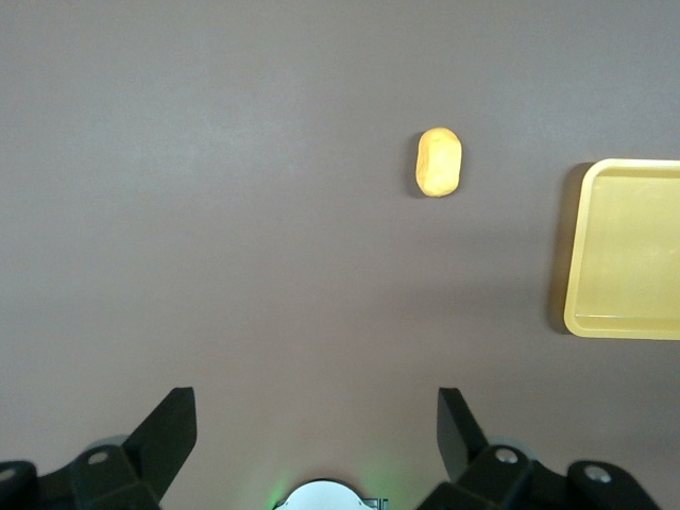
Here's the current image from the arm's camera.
Longest visible extent of the potato seen at 440,151, in cm?
Approximately 8.6 cm.
Okay, the tray seen at 624,275 versus the potato seen at 440,151: which one's closer to the camera?
The potato, by the look of it.
how wide would u say the potato seen at 440,151 is
Use cm.
About 5.4 cm.
